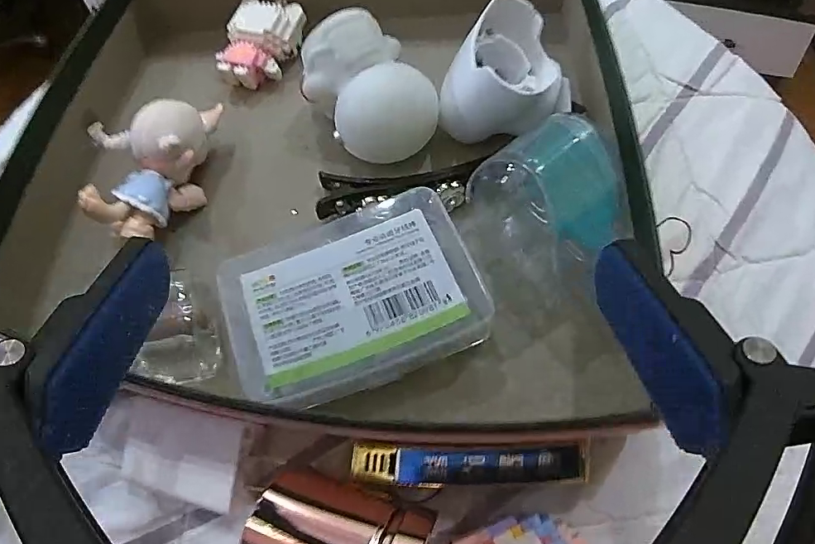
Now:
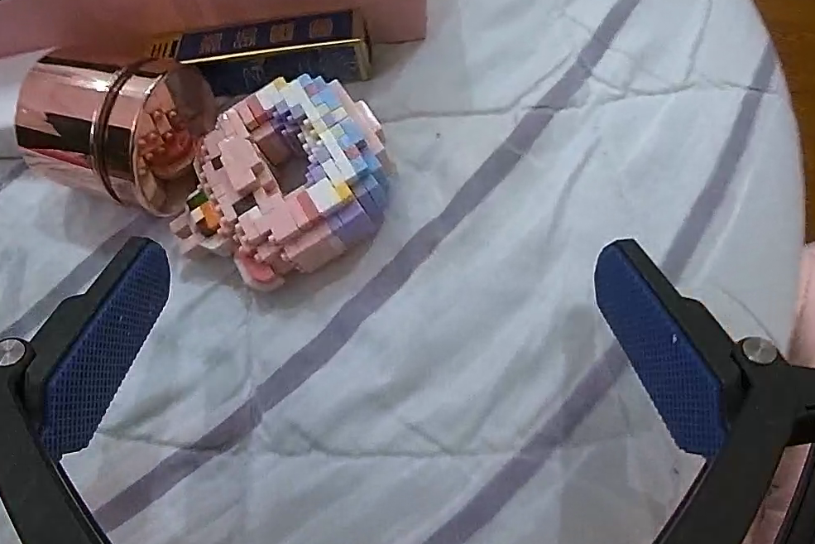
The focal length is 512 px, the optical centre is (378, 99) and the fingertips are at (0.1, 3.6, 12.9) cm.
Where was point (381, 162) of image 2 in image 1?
out of view
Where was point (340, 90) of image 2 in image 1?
[570, 539]
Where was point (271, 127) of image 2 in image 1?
out of view
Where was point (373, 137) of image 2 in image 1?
out of view
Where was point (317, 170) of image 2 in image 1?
out of view
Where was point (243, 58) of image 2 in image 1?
[470, 485]
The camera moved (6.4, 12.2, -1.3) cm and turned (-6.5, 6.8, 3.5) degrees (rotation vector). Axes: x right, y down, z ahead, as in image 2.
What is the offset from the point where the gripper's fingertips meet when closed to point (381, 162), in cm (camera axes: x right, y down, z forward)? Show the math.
Match in image 1: out of view, so can't triangulate
Estimated depth ≈ 13.1 cm
Right of the camera = (x - centre x) × depth / focal length = (381 - 378) × 13.1 / 512 = 0.1 cm
Down from the camera = (y - centre y) × depth / focal length = (162 - 99) × 13.1 / 512 = 1.6 cm
From the fingertips = (right, down, depth) - fingertips = (0.1, 1.6, 13.1) - (0.1, 3.6, 12.9) = (0.0, -2.0, 0.2) cm
Is that point where the fingertips would close? no
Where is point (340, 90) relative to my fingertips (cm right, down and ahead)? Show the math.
Match in image 1: (570, 539)
Lens distortion: too large to triangulate
Estimated depth ≈ 14.2 cm
Right of the camera = (x - centre x) × depth / focal length = (340 - 378) × 14.2 / 512 = -1.1 cm
Down from the camera = (y - centre y) × depth / focal length = (90 - 99) × 14.2 / 512 = -0.2 cm
From the fingertips = (right, down, depth) - fingertips = (-1.1, -0.2, 14.2) - (0.1, 3.6, 12.9) = (-1.2, -3.8, 1.3) cm
Is that point where the fingertips would close? no
